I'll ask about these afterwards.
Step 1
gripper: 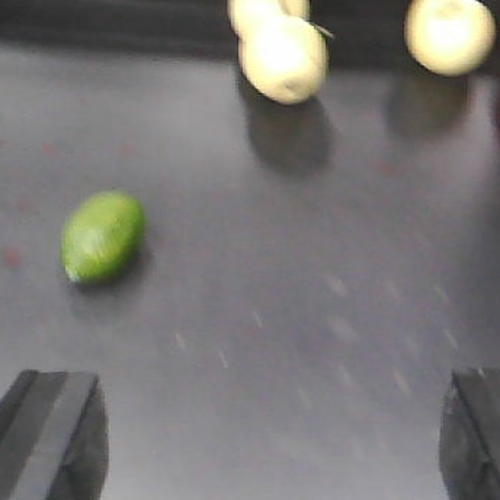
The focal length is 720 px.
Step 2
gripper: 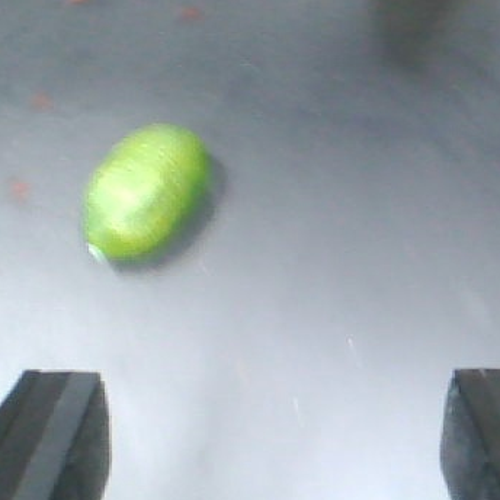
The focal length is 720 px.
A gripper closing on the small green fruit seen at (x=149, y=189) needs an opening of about 2.2in.
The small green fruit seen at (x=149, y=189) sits 14.6in from the camera.
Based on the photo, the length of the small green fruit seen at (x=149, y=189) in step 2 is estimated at 3.2in.
